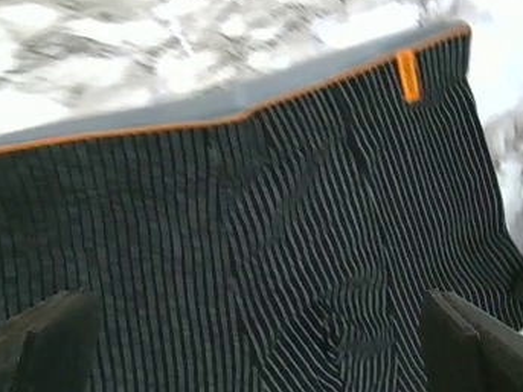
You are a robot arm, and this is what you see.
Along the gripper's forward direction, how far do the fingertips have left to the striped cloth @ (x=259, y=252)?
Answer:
Along where the gripper points, the separation between its tips and the striped cloth @ (x=259, y=252) is 4.3 in.
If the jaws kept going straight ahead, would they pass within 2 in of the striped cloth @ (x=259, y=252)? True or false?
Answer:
false
